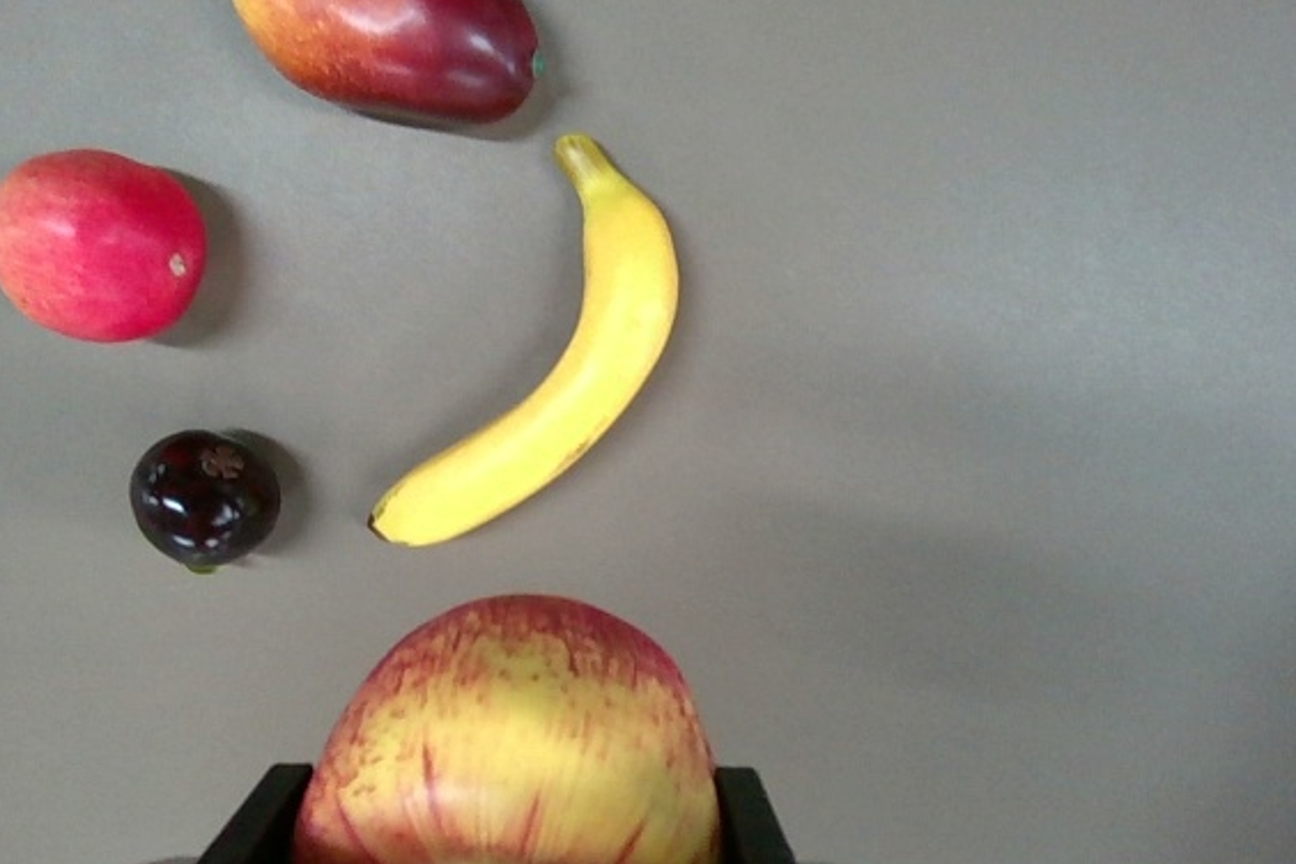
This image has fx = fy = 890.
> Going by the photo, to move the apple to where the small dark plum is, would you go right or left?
Left.
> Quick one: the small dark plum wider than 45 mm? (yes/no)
Yes.
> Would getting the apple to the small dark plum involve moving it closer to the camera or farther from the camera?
Farther.
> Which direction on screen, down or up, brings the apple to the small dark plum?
Up.
